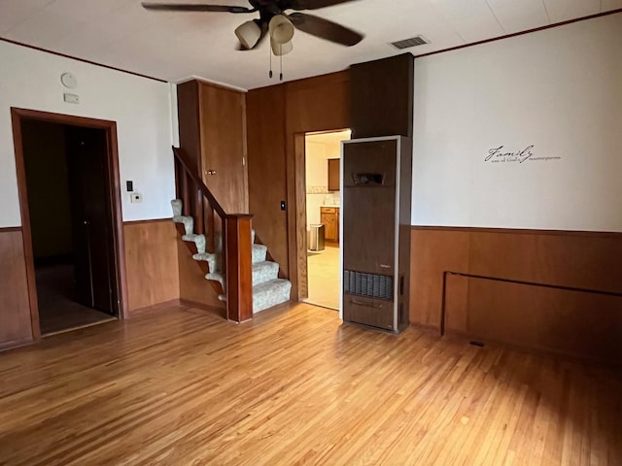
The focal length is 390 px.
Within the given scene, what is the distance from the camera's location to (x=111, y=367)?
3.04m

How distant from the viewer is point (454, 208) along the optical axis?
354 centimetres

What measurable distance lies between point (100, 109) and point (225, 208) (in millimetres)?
1688

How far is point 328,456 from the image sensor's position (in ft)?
6.59

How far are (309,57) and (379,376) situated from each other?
2.87 m

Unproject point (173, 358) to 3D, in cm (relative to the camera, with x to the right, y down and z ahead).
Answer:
(-113, 104, 318)

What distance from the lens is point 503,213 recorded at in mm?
3303

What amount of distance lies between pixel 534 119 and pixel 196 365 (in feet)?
10.9

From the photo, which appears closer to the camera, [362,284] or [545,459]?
[545,459]

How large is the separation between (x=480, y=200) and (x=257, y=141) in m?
2.74

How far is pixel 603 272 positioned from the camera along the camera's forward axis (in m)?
2.93

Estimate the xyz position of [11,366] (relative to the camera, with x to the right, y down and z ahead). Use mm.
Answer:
(-2364, 1054, 3043)

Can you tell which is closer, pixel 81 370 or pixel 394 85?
pixel 81 370

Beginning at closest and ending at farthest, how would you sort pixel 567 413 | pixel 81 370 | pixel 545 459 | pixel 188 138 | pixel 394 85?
pixel 545 459
pixel 567 413
pixel 81 370
pixel 394 85
pixel 188 138

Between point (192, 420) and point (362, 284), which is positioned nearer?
point (192, 420)

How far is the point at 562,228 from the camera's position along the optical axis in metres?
3.05

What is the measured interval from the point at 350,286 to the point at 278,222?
4.47 feet

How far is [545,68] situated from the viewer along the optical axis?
9.95 feet

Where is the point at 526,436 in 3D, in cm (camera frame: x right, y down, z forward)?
(121, 114, 216)

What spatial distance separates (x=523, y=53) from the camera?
3111mm

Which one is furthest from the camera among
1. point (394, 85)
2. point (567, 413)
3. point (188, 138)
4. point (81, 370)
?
point (188, 138)

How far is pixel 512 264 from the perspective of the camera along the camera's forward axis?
3.29 meters

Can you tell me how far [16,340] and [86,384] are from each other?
3.98 feet
